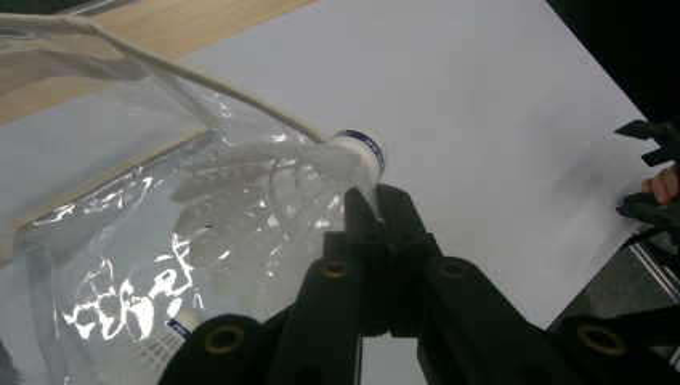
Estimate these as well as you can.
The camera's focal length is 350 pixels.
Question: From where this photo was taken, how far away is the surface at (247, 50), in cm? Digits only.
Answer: 41.3

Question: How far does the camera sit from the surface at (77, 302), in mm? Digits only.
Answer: 312

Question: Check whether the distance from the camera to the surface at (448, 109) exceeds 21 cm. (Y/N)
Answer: Y

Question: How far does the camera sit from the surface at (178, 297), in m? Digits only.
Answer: 0.330

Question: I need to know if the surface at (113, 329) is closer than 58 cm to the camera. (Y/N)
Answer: Y

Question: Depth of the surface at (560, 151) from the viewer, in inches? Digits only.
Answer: 18.9

